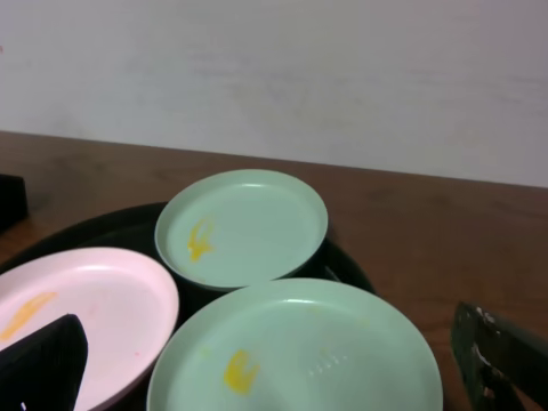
How far away from the viewer does the spot at pixel <323, 226> sit (cm)? No need to be exact. approx. 38 cm
Between the spot at pixel <333, 344> and the spot at pixel <82, 161>, what's the distance (cm)? No need to be exact. approx. 53 cm
Calculate the distance from the spot at pixel <215, 340> to the spot at pixel <448, 109>. Report lengths in cm. No need to be exact. approx. 45 cm
